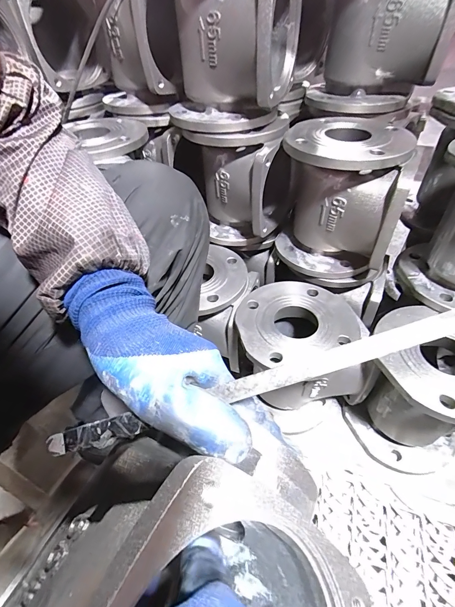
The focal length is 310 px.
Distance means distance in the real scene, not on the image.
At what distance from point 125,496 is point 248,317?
1.073 ft

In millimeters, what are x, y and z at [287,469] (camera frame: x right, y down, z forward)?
(35, 96, 181)

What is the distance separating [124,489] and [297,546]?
0.327 ft

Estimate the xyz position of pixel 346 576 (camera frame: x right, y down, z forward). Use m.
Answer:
(0.064, 0.147, 0.168)

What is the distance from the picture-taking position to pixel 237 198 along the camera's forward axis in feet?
1.773

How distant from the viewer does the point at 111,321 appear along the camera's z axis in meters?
0.195

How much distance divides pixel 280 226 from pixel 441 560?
0.495 metres

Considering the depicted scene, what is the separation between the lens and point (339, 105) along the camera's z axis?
507 millimetres

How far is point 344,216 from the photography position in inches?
17.85

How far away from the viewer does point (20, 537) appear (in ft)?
1.445

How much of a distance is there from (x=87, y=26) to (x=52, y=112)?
19.02 inches

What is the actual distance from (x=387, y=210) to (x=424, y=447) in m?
0.383

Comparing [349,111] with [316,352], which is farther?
[349,111]

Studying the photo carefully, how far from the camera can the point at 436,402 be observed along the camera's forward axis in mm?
370

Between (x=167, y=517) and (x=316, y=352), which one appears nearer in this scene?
(x=167, y=517)

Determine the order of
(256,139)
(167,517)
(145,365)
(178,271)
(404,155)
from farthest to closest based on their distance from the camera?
1. (256,139)
2. (404,155)
3. (178,271)
4. (145,365)
5. (167,517)

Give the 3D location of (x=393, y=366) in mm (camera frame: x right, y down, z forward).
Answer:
(215, 82, 404)

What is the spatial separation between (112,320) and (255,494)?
126 mm

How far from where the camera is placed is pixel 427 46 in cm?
47.4

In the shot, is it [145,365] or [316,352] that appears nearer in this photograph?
[145,365]

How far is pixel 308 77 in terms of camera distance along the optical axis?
583mm

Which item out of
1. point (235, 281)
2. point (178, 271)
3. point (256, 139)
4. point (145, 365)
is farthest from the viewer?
point (235, 281)

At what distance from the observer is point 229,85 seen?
439 millimetres
